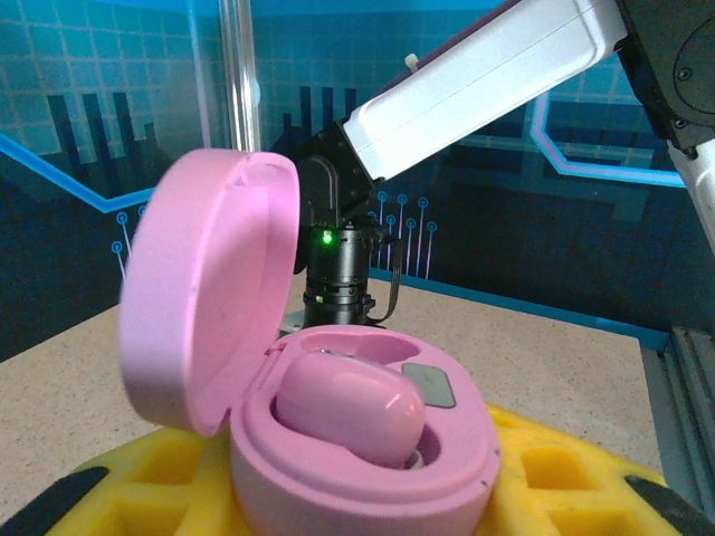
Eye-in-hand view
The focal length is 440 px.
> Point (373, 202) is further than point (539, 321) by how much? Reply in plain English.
Just about 127 mm.
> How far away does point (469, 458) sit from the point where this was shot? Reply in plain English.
Roughly 62 mm from the viewpoint.
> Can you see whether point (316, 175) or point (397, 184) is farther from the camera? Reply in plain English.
The farther one is point (397, 184).
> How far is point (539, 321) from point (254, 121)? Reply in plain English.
Approximately 588 mm.
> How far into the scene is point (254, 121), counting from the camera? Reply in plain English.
About 787 mm from the camera.
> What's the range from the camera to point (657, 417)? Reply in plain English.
469 mm from the camera.
